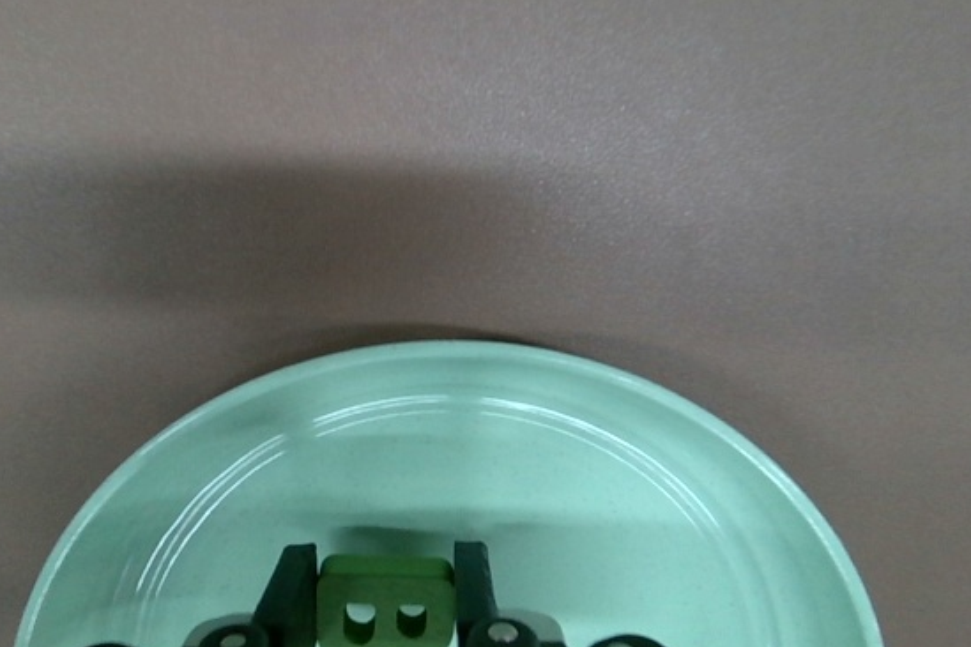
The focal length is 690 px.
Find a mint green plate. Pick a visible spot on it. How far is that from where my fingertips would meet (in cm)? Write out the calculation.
Where the fingertips would meet: at (383, 580), depth ≈ 16.4 cm
Mint green plate: at (626, 513), depth ≈ 16.4 cm
Forward = object depth − fingertip depth = 16.4 − 16.4 = 0.0 cm
Right of the fingertips ≈ 5.8 cm
Down from the fingertips ≈ -1.6 cm
Distance = √(forward² + right² + down²) = √(0.0² + 5.8² + (-1.6)²) = 6.0 cm
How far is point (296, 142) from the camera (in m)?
0.151
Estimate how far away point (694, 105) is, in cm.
14.9
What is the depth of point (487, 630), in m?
0.116
